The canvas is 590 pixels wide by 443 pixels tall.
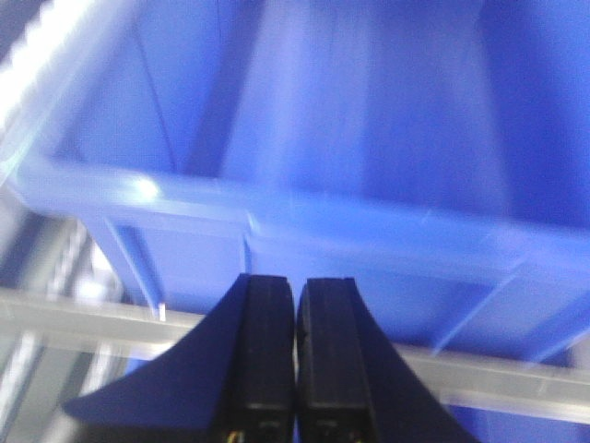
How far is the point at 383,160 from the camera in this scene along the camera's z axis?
0.455 meters

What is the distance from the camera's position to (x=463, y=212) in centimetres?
42.2

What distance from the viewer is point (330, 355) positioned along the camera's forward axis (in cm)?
8.6

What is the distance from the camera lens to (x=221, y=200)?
211 mm

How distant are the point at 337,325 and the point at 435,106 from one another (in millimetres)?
460

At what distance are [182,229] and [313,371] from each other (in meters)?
0.149

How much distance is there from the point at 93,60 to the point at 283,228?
154mm

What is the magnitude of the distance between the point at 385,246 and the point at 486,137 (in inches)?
13.31

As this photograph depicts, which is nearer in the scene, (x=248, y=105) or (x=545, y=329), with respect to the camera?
(x=545, y=329)

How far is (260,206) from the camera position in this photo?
0.689 ft

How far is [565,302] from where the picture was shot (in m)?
0.258

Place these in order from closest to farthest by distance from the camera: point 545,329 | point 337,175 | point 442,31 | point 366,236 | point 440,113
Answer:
point 366,236 → point 545,329 → point 337,175 → point 440,113 → point 442,31

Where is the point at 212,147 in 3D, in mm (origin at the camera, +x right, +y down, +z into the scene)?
(-70, -51, 447)

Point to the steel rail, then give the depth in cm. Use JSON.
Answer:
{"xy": [73, 309], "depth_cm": 34.4}

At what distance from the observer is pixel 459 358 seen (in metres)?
0.337

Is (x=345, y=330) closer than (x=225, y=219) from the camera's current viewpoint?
Yes

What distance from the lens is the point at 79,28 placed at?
0.903 ft

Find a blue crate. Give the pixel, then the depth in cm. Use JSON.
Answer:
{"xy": [369, 232], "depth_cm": 20.5}

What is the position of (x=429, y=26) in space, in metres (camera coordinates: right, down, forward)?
(0.190, -0.227, 0.601)
